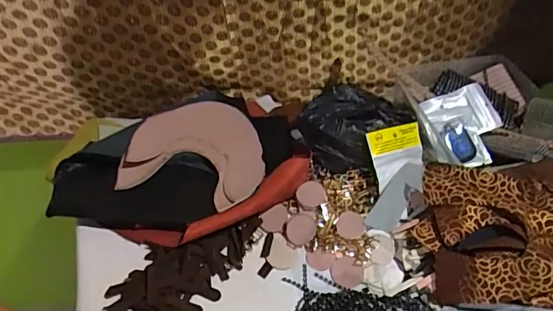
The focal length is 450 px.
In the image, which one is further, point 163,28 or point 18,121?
point 18,121

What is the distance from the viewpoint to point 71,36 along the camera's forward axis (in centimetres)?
58.0

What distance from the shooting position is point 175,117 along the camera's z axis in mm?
603

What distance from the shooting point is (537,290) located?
44.4cm

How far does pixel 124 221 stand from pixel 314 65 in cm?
35.2

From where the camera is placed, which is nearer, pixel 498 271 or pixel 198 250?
pixel 498 271

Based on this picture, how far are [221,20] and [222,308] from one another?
357mm

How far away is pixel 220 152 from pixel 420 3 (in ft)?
1.116

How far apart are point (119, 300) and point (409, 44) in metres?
0.521

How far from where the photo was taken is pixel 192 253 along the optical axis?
502 mm

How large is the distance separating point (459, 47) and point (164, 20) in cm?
44.4

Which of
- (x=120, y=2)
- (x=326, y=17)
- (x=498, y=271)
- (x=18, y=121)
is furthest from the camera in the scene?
(x=18, y=121)

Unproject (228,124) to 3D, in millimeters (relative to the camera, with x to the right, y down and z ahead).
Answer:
(-65, -42, 614)

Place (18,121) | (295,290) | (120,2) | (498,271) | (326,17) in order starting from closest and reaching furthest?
1. (498,271)
2. (295,290)
3. (120,2)
4. (326,17)
5. (18,121)

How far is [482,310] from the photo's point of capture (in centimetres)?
46.3

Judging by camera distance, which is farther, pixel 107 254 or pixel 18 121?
pixel 18 121

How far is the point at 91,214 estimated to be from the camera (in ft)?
1.672

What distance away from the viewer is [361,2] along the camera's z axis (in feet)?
1.981

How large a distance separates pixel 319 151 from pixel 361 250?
134 mm

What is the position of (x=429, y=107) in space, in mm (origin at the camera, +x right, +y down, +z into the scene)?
(206, -65, 609)

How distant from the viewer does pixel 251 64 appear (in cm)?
66.5

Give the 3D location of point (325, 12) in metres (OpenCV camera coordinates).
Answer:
(0.066, -0.192, 0.610)

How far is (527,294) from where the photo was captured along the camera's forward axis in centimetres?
44.4
